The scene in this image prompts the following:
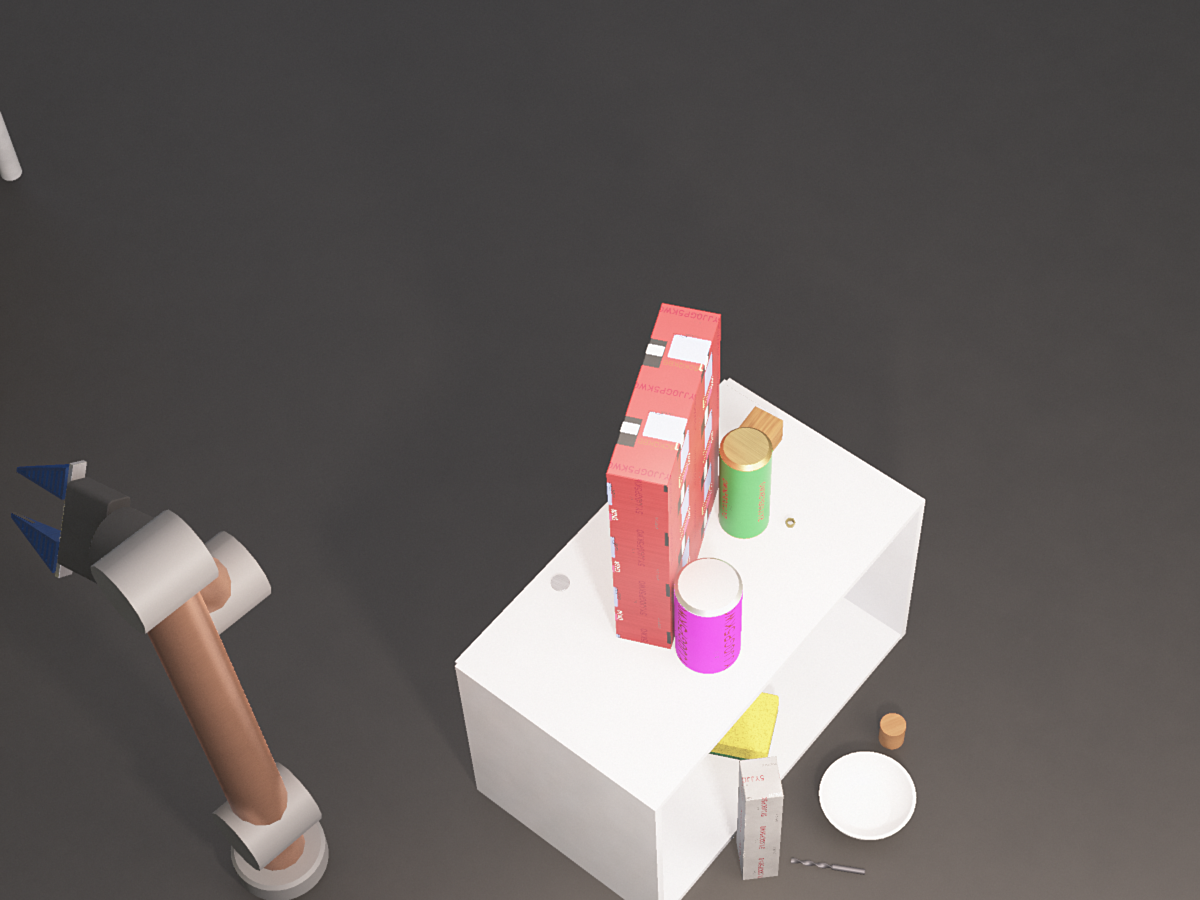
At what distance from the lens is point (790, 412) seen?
278.4cm

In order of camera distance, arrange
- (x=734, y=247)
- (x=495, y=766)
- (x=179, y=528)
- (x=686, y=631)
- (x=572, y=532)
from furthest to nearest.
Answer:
1. (x=734, y=247)
2. (x=572, y=532)
3. (x=495, y=766)
4. (x=686, y=631)
5. (x=179, y=528)

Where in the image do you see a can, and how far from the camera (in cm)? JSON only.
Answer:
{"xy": [745, 482], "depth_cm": 226.4}

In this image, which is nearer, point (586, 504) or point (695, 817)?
point (695, 817)

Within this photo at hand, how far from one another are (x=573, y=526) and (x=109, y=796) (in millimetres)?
615

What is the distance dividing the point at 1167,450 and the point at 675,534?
2.774 feet

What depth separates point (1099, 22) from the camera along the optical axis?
123.45 inches

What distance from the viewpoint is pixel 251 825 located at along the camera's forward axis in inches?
92.18

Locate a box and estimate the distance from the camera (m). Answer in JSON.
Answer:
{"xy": [664, 472], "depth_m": 2.049}

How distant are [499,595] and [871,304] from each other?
619 mm

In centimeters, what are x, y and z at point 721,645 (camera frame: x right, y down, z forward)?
(11.8, 19.0, 222.0)

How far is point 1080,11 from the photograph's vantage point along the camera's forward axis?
3.149 meters

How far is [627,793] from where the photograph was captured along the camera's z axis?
7.230 ft

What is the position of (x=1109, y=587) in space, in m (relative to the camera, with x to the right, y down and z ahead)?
(0.586, 0.158, 2.629)

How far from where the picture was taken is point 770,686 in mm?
2562

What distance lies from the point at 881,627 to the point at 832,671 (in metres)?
0.081

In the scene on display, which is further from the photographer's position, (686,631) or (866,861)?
(866,861)

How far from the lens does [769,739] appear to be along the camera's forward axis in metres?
2.490

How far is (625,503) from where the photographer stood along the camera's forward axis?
6.835ft
